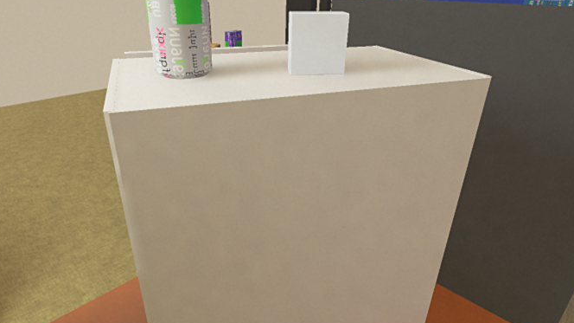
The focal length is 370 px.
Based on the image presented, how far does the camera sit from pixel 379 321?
0.58 meters

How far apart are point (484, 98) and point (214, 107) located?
0.34 m

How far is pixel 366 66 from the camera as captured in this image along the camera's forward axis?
500mm

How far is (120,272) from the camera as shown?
1.77 meters

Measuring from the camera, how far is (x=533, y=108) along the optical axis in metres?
0.81

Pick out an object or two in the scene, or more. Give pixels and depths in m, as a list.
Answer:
- box (317,42): 0.432 m
- jar (177,11): 0.382 m

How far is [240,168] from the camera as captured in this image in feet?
1.24

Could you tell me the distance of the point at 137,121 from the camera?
0.32 meters

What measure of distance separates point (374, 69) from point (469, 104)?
0.12 meters

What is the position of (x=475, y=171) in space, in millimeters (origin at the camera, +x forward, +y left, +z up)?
(931, -470, -26)

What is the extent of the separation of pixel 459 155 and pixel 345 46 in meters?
0.21

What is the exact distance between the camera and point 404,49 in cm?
96.3

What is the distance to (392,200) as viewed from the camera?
479 mm

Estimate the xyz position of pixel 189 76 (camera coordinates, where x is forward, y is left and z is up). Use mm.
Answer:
(417, 111, 97)
